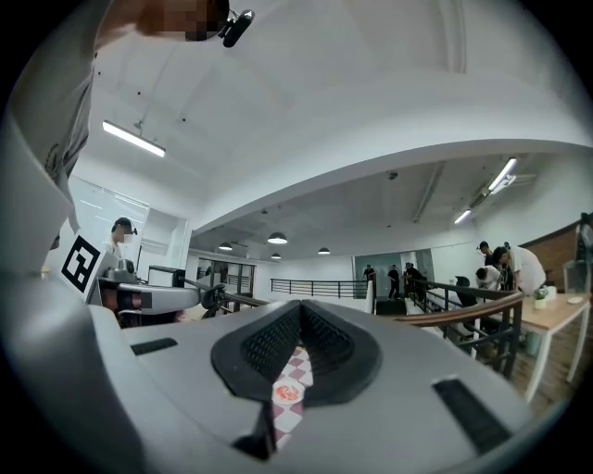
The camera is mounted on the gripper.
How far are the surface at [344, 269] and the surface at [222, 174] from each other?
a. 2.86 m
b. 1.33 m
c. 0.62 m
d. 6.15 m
d
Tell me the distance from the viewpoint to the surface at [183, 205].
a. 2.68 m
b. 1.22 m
a
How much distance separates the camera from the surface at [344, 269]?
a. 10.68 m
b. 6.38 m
b
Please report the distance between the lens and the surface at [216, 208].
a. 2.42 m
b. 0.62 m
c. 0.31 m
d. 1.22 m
a
